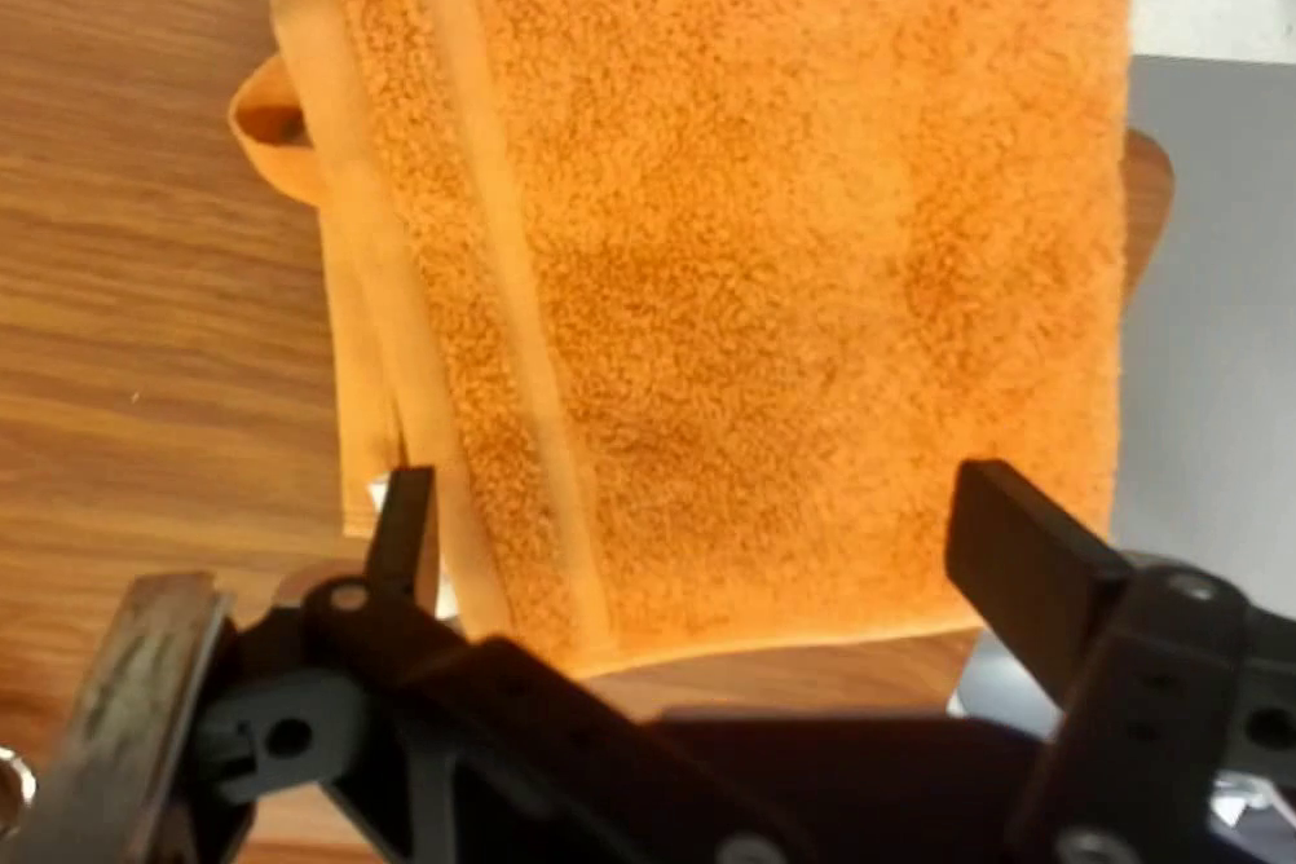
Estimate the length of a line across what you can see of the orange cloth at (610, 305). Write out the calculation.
Physical span ≈ 15.8 cm
Opposite edges: (330, 305), (1120, 305)
Apparent span = 1120 - 330 = 790 px
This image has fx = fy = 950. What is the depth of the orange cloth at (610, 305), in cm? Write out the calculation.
Distance = focal length * physical span / apparent span = 950 * 15.8 / 790 = 19.0 cm
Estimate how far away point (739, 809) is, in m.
0.074
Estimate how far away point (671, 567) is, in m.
0.202
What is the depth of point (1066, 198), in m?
0.187
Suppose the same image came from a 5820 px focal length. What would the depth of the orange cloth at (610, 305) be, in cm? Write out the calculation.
Distance = focal length * physical span / apparent span = 5820 * 15.8 / 790 = 116.4 cm
